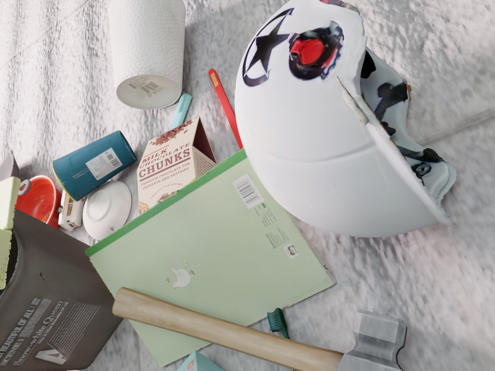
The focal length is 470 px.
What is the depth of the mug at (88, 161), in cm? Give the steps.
Edge pixels: (60, 184), (129, 144)
True span ≈ 13.2 cm
Apparent span = √((129 - 60)² + (184 - 144)²) = 80 px
Depth = focal length · true span / apparent span = 470 · 13.2 / 80 = 77.5 cm
